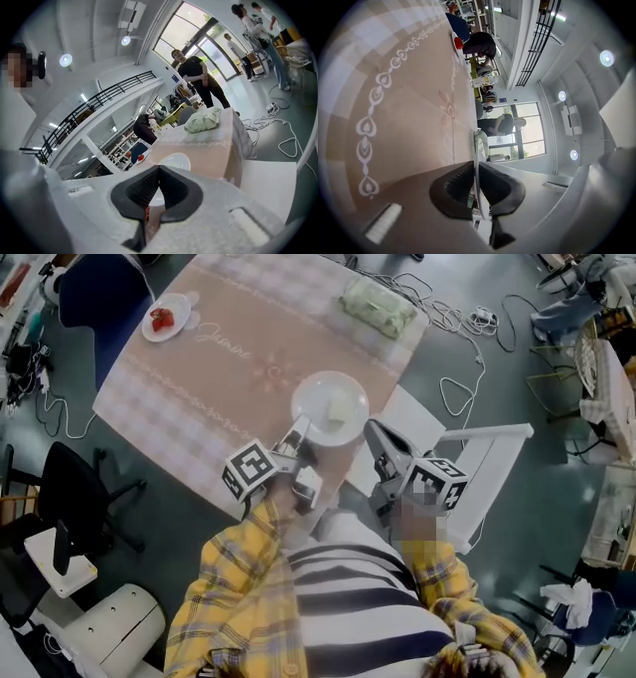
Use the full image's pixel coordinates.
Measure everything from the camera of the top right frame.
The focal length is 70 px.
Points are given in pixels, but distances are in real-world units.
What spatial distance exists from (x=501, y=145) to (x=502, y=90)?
11.276 ft

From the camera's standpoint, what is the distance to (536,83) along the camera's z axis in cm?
394.2

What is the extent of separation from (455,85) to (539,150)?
5.532m

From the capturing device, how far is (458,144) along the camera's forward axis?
20.8 cm

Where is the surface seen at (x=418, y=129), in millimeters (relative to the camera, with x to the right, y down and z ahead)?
(-80, 4, 89)

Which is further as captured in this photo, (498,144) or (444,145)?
(498,144)

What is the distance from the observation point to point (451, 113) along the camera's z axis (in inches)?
7.55

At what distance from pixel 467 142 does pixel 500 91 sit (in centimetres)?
497.5

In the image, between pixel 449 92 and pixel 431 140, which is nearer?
pixel 431 140

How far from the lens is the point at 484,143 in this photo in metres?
0.378

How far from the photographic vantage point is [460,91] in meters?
0.273

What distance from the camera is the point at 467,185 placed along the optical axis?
84mm

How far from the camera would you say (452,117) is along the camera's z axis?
0.638 ft

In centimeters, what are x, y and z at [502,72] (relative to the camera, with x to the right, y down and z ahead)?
(161.4, -346.0, 407.4)

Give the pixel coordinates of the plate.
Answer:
(478,149)

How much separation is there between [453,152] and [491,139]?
457.2 cm

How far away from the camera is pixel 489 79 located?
0.463 m

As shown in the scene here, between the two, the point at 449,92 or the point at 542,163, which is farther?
the point at 542,163
